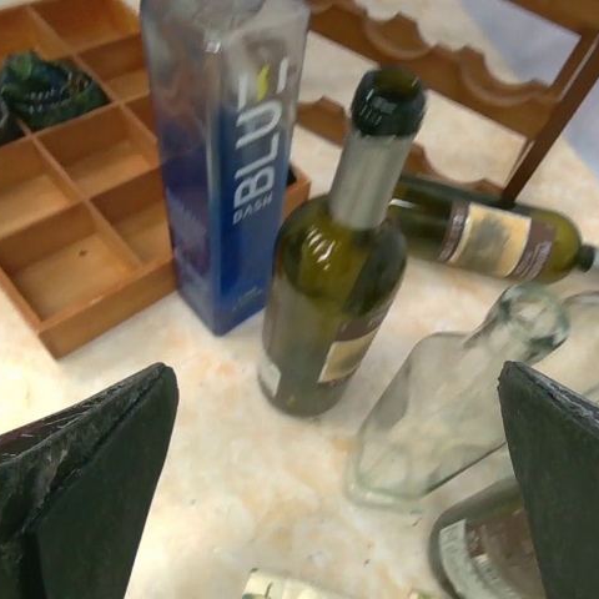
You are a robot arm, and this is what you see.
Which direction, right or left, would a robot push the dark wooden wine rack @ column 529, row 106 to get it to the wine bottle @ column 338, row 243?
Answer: left
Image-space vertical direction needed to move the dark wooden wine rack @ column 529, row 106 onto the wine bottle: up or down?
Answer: down
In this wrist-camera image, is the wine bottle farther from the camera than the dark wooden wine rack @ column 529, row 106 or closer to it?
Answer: closer
